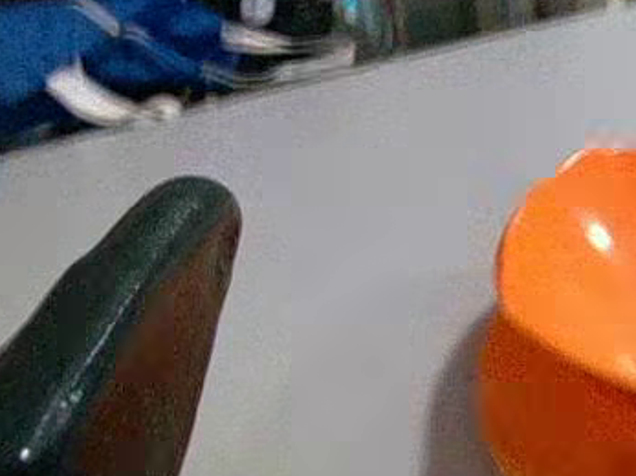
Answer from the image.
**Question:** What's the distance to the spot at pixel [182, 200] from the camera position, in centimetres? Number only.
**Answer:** 9.2

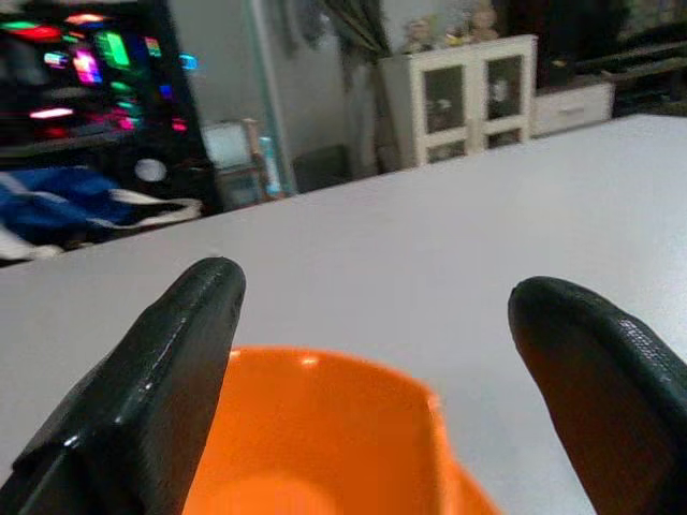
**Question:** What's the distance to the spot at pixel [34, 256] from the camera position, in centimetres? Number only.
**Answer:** 64.6

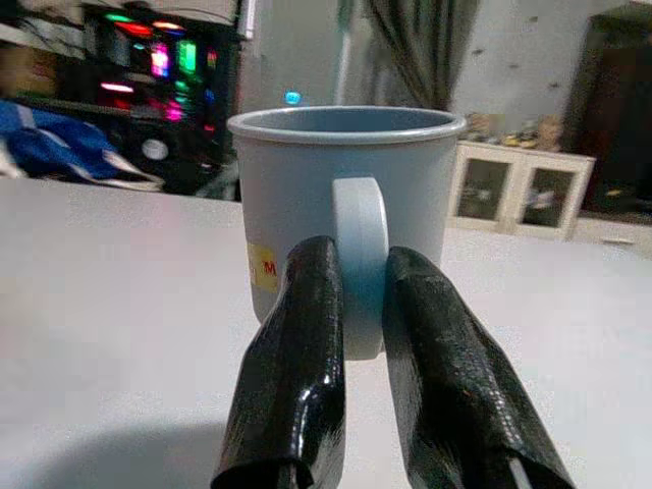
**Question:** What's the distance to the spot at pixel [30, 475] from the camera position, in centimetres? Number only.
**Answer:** 16.8

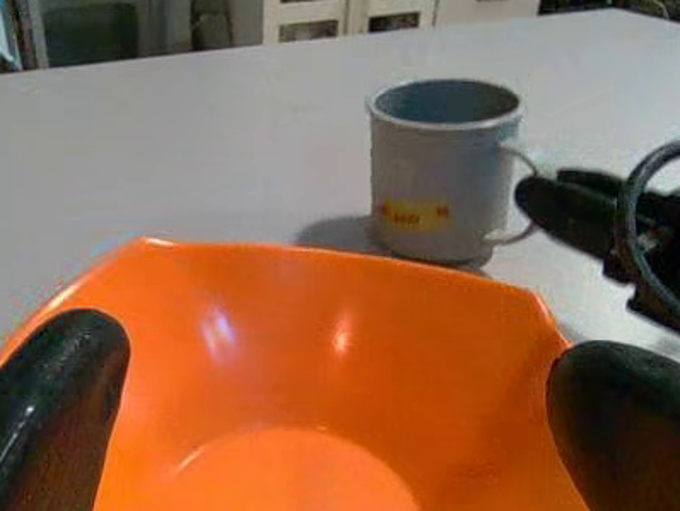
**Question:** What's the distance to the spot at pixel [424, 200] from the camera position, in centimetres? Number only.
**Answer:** 35.7

